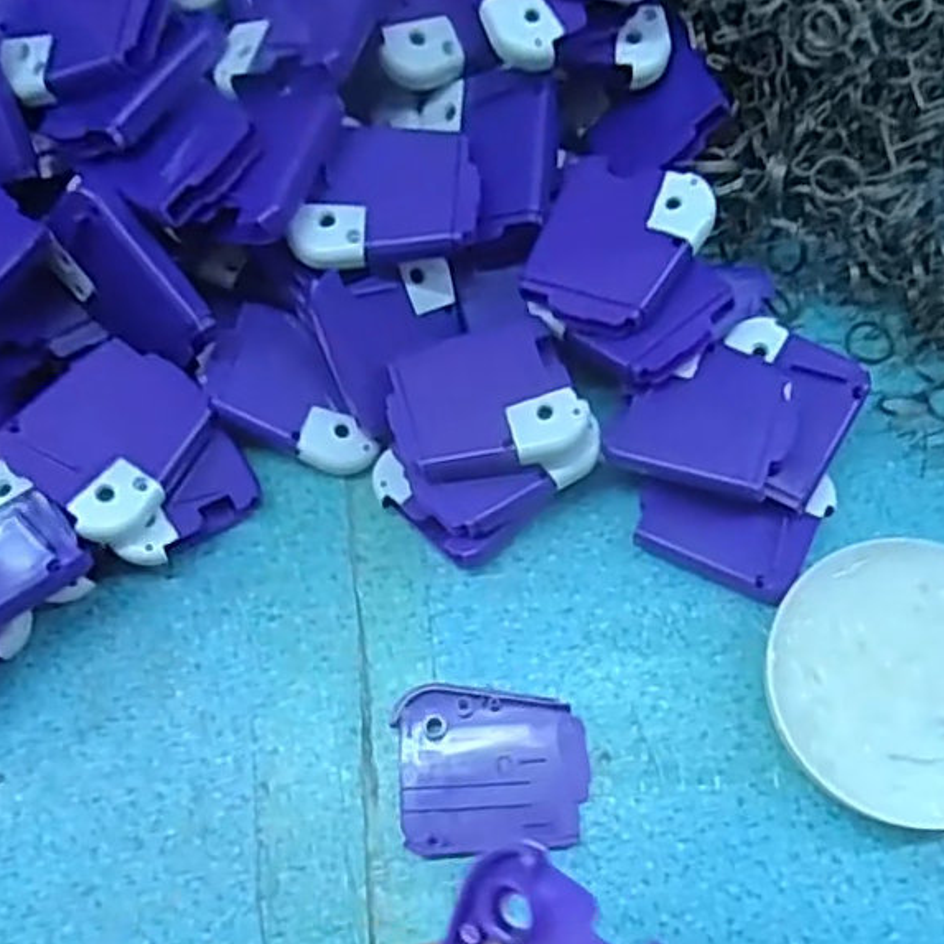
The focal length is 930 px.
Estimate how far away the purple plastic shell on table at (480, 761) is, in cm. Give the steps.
Endpoints: (398, 772), (591, 772)
True size ≈ 6.3 cm
Apparent size = 591 - 398 = 193 px
Distance = focal length · true size / apparent size = 930 · 6.3 / 193 = 30.4 cm
